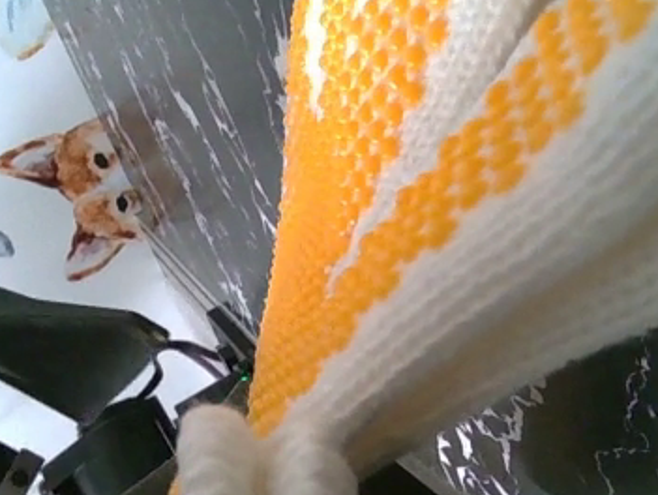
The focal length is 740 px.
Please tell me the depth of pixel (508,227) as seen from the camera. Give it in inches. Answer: 3.2 inches.
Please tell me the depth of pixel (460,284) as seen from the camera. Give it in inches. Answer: 3.4 inches.
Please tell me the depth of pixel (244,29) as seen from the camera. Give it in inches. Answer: 9.1 inches.
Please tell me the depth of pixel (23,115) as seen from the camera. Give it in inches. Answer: 26.3 inches.
